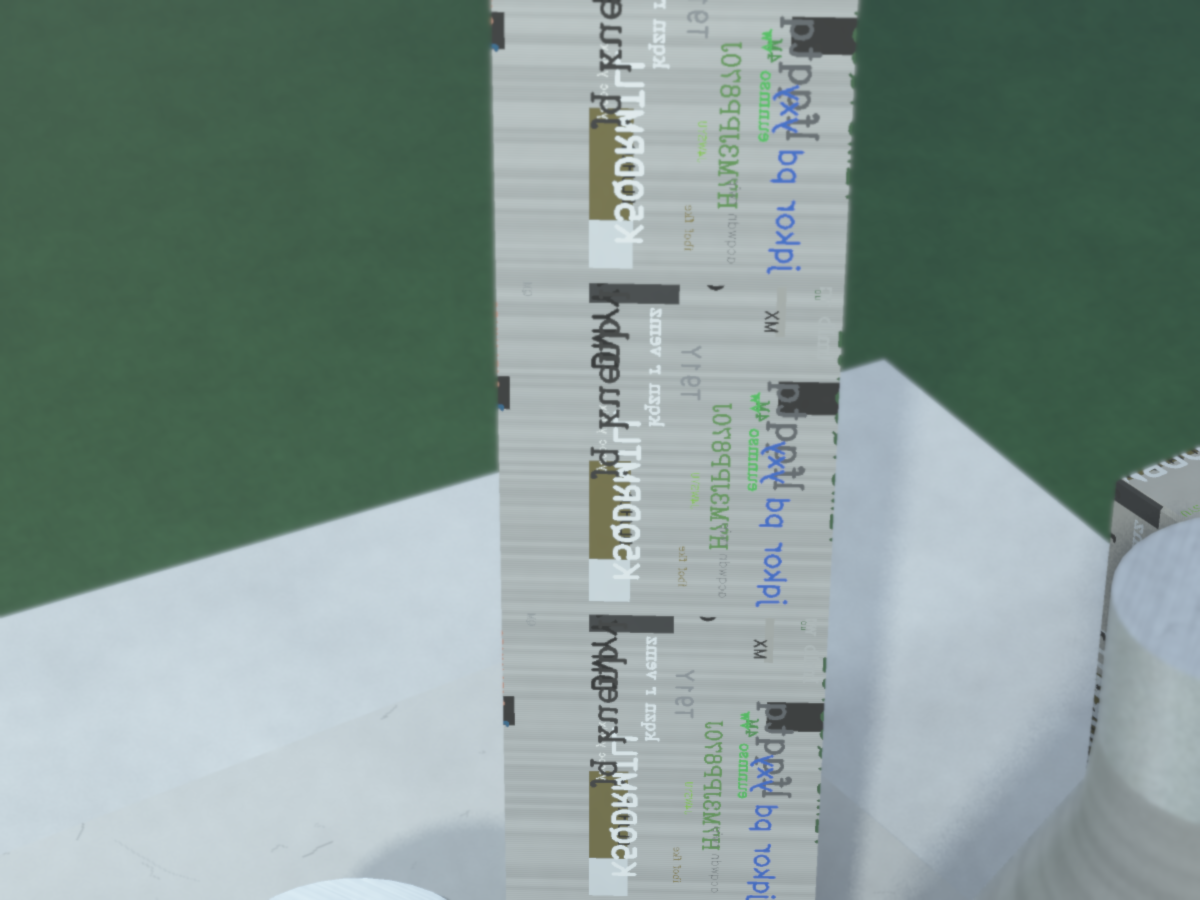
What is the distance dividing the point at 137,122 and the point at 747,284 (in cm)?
239.4

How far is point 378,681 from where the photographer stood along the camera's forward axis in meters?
0.82

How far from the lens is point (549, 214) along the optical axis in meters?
0.46

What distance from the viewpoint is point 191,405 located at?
241.8 centimetres

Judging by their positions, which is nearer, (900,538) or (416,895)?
(416,895)

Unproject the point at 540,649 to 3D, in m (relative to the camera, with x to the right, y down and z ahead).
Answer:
(-0.009, 0.031, 0.503)

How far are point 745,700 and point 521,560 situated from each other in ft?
0.14

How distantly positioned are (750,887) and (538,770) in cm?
4.1

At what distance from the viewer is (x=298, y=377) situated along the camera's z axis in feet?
8.04

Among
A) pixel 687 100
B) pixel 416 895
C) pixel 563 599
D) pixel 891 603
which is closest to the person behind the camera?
pixel 687 100

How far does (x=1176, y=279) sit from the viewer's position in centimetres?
258.2

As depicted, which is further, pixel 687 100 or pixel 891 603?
pixel 891 603

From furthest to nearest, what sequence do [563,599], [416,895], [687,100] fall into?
[416,895], [563,599], [687,100]

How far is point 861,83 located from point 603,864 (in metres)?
2.40

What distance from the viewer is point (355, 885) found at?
0.54 metres

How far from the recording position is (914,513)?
88.4 cm

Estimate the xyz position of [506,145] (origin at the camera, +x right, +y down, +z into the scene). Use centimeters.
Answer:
(-1.3, -4.3, 45.7)

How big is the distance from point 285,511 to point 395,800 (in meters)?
1.53

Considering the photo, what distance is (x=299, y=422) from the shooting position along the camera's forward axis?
2398 mm

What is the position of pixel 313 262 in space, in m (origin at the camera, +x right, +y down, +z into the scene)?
(-0.228, -0.149, 2.602)

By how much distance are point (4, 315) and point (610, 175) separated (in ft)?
6.96

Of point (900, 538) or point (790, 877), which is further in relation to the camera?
point (900, 538)

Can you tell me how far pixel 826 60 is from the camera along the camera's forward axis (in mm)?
448
